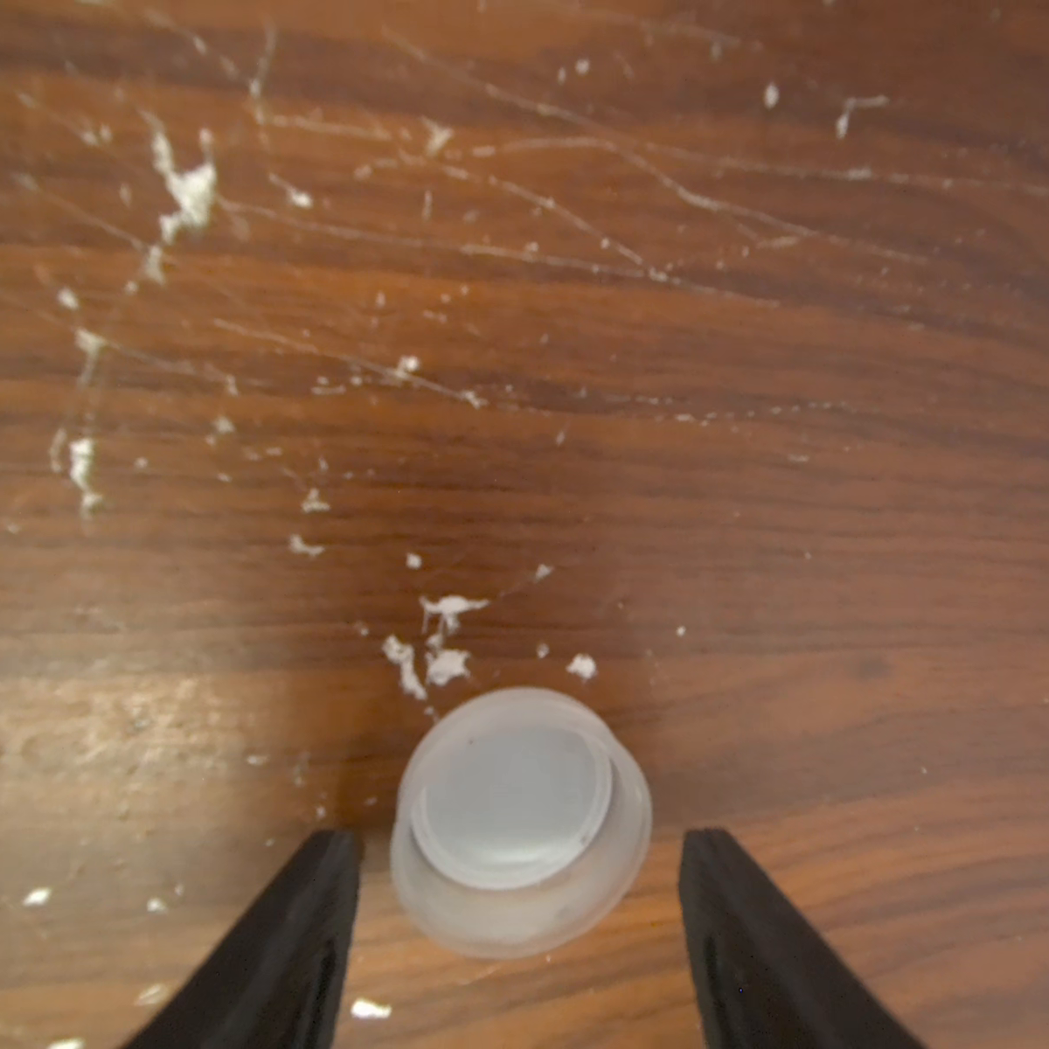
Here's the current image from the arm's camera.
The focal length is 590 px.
A gripper closing on the white cap needs an opening of about 48 mm.
